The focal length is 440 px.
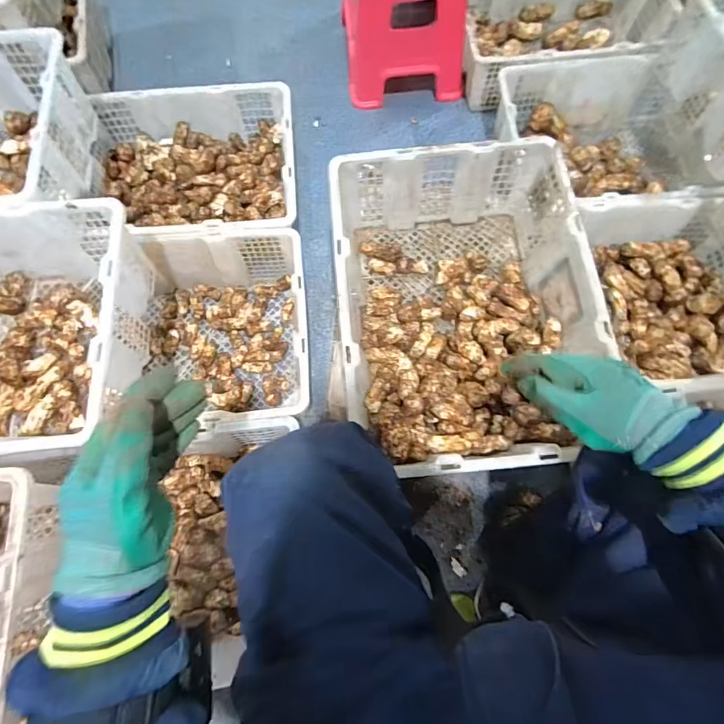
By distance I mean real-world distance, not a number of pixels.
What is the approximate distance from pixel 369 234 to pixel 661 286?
56.5 centimetres

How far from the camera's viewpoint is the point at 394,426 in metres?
0.582

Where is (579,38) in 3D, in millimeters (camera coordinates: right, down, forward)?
(534, -794, 1028)

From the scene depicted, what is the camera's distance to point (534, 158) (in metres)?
0.673

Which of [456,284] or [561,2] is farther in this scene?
[561,2]

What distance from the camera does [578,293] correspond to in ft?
2.001

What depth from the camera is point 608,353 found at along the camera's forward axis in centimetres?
55.4

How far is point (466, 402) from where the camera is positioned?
62.4 centimetres

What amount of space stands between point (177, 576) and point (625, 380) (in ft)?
2.250

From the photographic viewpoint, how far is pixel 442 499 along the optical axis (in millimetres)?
822

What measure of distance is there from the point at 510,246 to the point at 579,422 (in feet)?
1.631

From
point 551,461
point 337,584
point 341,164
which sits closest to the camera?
point 337,584

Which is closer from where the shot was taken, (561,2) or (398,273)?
(398,273)

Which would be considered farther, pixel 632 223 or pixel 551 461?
pixel 632 223

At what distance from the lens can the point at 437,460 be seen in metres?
0.530

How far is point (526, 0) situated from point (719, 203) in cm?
74.9

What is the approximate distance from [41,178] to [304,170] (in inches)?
20.54

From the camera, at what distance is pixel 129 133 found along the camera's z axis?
0.948 metres

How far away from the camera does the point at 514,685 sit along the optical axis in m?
0.211

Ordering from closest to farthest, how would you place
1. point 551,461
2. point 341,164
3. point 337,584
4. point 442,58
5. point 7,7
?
point 337,584
point 551,461
point 341,164
point 7,7
point 442,58

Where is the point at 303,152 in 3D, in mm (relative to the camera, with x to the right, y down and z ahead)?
(-137, -499, 1015)

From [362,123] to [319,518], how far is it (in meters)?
0.969

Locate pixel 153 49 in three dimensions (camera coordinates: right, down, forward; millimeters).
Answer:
(-541, -817, 1109)
